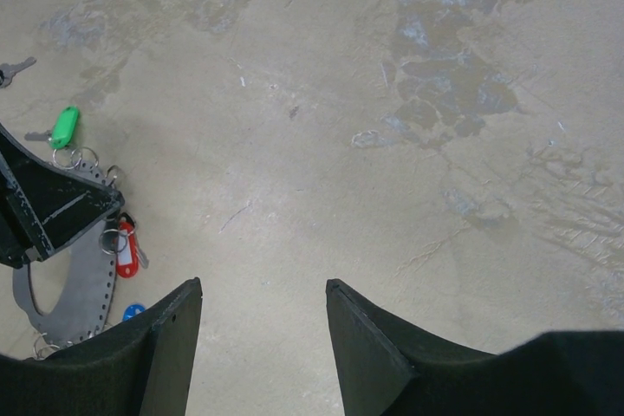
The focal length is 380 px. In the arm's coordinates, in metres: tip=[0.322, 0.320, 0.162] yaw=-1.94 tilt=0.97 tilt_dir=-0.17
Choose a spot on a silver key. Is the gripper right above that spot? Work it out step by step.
Silver key: pixel (9, 69)
Spot straight below the gripper: (317, 271)
Gap right in the picture ≈ -0.315 m
Gap up in the picture ≈ 0.203 m
Picture right, in the arm's axes = (cos(yaw), sin(yaw)) = (cos(-1.94), sin(-1.94)) = (-0.361, -0.933)
Picture up, in the arm's axes = (-sin(yaw), cos(yaw)) = (0.933, -0.361)
Move = gap right × picture right + gap up × picture up = -0.315 × (-0.361, -0.933) + 0.203 × (0.933, -0.361) = (0.303, 0.221) m
New position = tip + move = (0.322, 0.320) + (0.303, 0.221) = (0.625, 0.541) m
Distance to move = √(0.303² + 0.221²) = 0.375 m
Lined up (within 0.02 m)? 0.375 ≥ 0.02, so no
